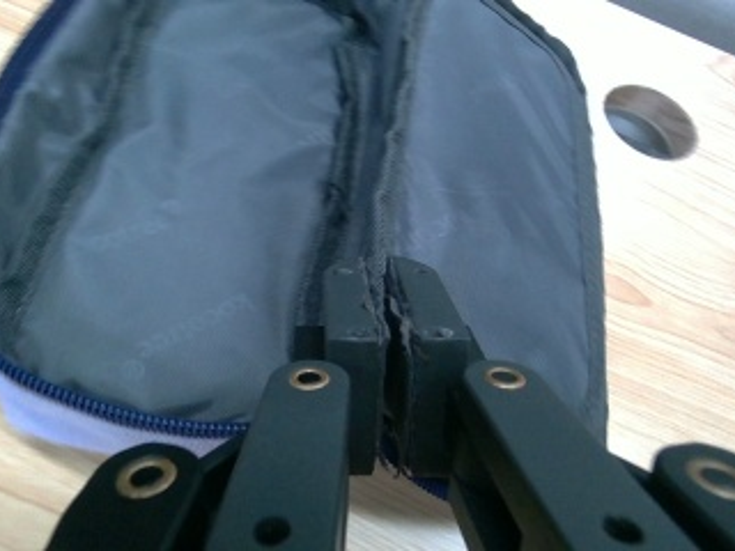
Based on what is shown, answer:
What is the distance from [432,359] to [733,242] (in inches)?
8.50

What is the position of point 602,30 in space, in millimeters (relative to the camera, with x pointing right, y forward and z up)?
(129, 280, 134)

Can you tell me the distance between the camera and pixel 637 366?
192mm

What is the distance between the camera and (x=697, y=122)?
0.260 metres

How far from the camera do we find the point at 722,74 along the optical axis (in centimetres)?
28.2

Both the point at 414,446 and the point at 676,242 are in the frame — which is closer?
the point at 414,446

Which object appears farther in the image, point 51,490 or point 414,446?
point 51,490

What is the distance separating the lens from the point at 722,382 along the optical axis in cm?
19.6

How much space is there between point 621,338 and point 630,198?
0.070 meters

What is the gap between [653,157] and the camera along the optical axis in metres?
0.245

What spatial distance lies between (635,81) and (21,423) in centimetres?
30.7

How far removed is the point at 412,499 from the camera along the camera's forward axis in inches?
6.13

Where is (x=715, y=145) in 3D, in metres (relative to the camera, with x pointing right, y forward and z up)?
(0.171, 0.255, 0.064)

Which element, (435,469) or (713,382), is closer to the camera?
(435,469)

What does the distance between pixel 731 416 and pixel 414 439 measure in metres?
0.168

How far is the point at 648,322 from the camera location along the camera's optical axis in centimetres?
20.2

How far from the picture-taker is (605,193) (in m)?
0.227

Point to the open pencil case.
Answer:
(196,207)
